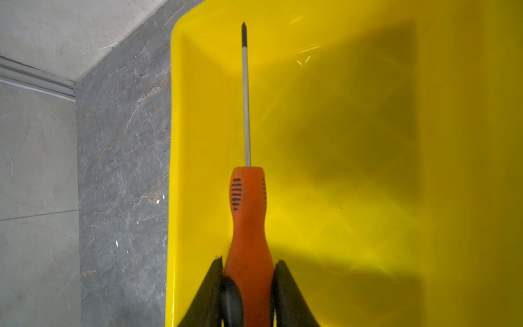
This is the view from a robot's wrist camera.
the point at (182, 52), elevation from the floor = 7 centimeters
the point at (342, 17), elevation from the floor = 2 centimeters
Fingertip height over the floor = 9 centimeters
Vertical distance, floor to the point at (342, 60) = 0 centimeters
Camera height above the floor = 17 centimeters
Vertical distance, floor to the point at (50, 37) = 5 centimeters
